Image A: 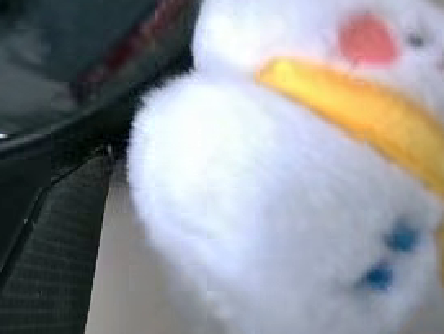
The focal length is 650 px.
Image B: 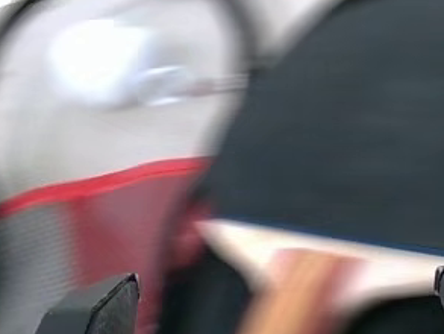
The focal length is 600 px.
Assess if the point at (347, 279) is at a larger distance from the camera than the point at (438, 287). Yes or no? Yes
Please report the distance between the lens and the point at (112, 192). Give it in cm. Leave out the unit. 27.5
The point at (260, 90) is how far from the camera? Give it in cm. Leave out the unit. 27.4
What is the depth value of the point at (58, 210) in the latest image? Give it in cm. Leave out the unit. 28.5
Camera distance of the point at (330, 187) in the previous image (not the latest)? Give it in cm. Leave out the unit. 7.7
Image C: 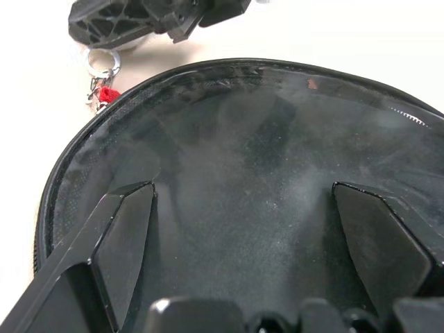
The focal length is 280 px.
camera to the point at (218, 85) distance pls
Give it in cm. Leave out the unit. 13.7
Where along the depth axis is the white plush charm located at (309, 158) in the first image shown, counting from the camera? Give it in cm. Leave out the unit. 7.8
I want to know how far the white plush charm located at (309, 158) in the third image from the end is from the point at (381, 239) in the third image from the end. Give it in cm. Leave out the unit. 1.4
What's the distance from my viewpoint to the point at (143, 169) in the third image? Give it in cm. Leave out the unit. 11.2
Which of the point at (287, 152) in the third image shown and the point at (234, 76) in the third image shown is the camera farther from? point at (234, 76) in the third image shown
